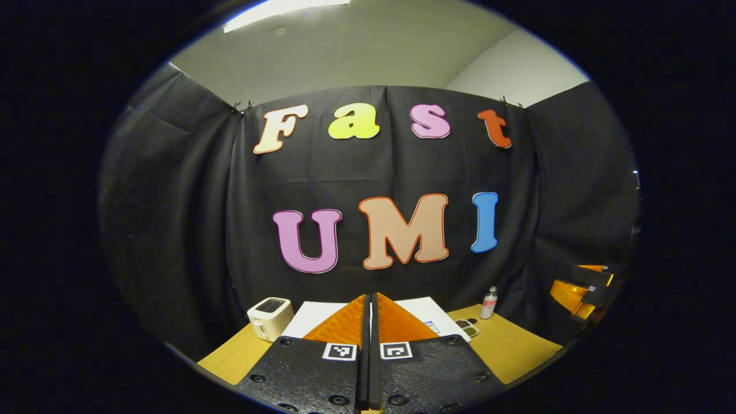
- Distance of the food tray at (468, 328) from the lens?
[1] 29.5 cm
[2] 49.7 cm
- 2
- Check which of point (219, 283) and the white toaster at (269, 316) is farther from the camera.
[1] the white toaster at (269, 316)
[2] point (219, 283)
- 2
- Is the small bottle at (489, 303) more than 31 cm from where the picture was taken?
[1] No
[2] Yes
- 2
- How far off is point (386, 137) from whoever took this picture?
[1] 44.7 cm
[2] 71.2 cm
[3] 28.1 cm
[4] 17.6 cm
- 2
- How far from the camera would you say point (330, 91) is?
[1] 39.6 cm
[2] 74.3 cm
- 2
